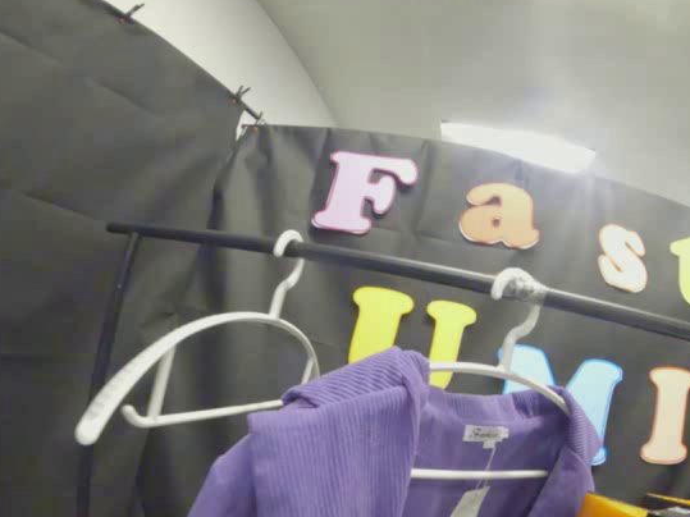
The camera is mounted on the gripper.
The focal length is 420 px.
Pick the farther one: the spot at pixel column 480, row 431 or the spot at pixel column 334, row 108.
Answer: The spot at pixel column 334, row 108.
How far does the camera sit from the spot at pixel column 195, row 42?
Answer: 163 cm.
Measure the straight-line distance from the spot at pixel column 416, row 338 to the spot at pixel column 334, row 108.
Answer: 341 cm.
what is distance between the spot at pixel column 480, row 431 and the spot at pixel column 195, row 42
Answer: 206 cm.
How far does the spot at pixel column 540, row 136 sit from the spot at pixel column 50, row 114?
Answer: 360 cm.
